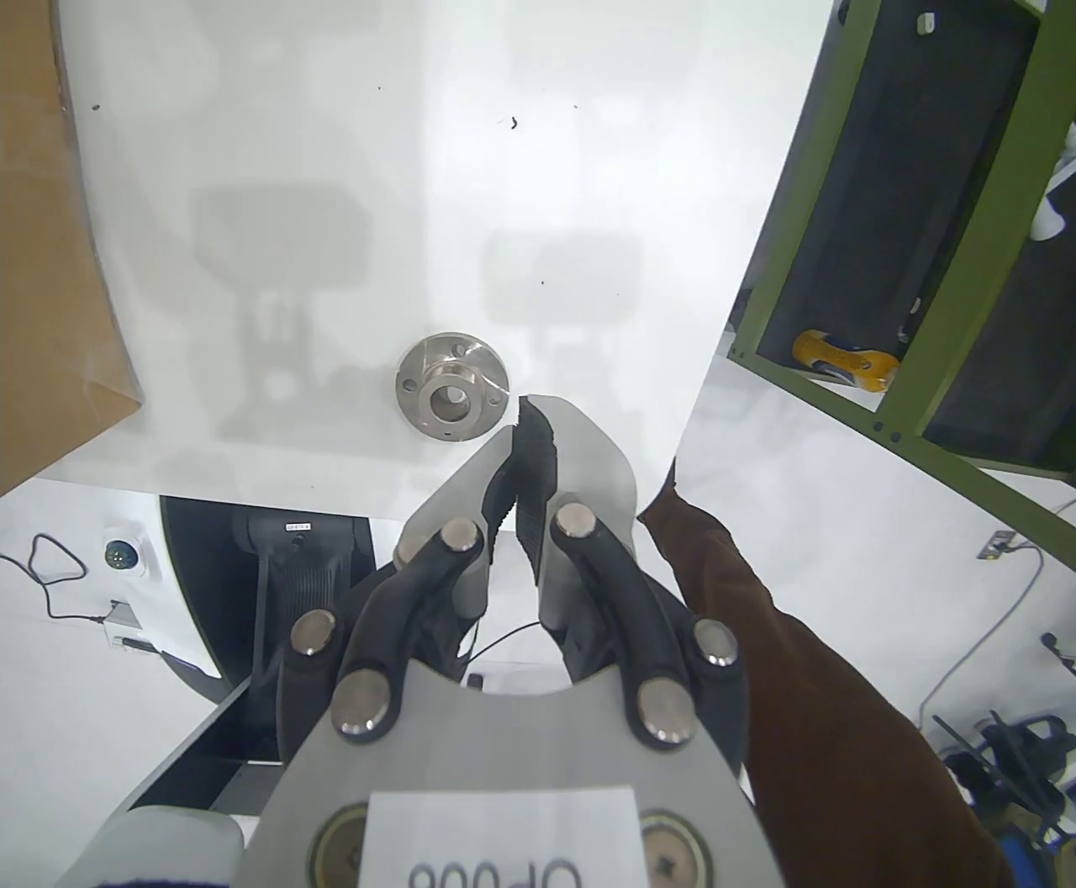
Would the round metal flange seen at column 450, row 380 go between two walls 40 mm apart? No
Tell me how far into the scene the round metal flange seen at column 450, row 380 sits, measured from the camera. Estimated at 187 mm.
